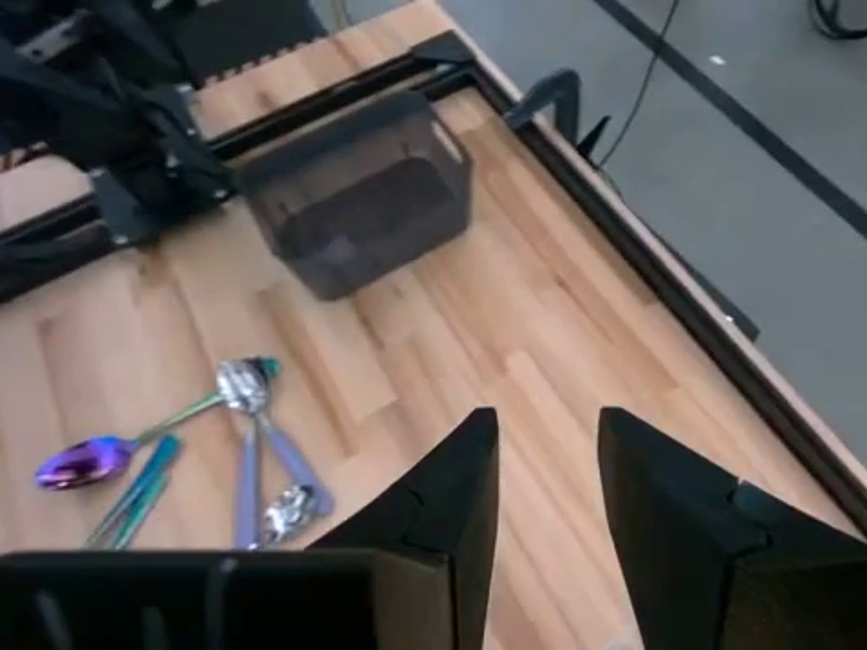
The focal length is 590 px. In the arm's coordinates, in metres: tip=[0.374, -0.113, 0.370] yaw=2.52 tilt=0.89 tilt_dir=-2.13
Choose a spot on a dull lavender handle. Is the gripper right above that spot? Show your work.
Dull lavender handle: at (291, 457)
Spot straight below the gripper: (553, 609)
Offset right in the image: about -0.213 m
Offset up in the image: about 0.114 m
Image right, in the arm's axes = (cos(yaw), sin(yaw)) = (cos(2.52), sin(2.52)) = (-0.813, 0.582)
Image up, in the arm's axes = (-sin(yaw), cos(yaw)) = (-0.582, -0.813)
Move = offset right * image right + offset up * image up = -0.213 * (-0.813, 0.582) + 0.114 * (-0.582, -0.813) = (0.107, -0.217) m
Goal = tip + move = (0.374, -0.113) + (0.107, -0.217) = (0.481, -0.330) m
Distance to move = sqrt(0.107^2 + (-0.217)^2) = 0.242 m
Lined up (within 0.02 m)? 0.242 >= 0.02, so no
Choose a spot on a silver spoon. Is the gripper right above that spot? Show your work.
Silver spoon: at (302, 504)
Spot straight below the gripper: (553, 609)
Offset right in the image: about -0.198 m
Offset up in the image: about 0.075 m
Image right, in the arm's axes = (cos(yaw), sin(yaw)) = (cos(2.52), sin(2.52)) = (-0.813, 0.582)
Image up, in the arm's axes = (-sin(yaw), cos(yaw)) = (-0.582, -0.813)
Move = offset right * image right + offset up * image up = -0.198 * (-0.813, 0.582) + 0.075 * (-0.582, -0.813) = (0.117, -0.176) m
Goal = tip + move = (0.374, -0.113) + (0.117, -0.176) = (0.491, -0.289) m
Distance to move = sqrt(0.117^2 + (-0.176)^2) = 0.211 m
Lined up (within 0.02 m)? 0.211 >= 0.02, so no
